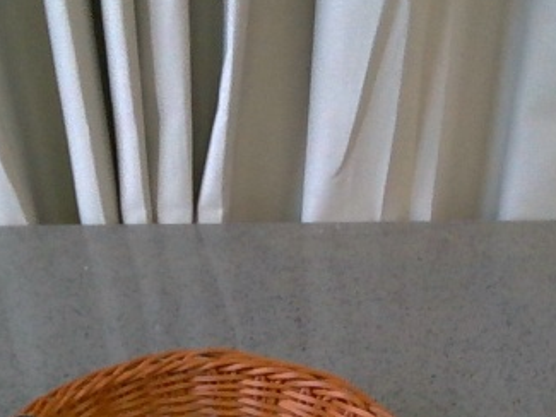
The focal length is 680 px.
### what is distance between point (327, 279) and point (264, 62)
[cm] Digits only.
19.3

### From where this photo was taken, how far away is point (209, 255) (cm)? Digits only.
61.3

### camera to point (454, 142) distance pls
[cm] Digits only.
62.9

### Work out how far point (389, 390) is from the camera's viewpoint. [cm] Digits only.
44.7

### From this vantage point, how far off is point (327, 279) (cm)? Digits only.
57.4

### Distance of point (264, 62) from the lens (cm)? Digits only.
59.7

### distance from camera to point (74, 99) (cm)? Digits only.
60.1

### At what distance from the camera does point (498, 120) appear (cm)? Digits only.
62.7

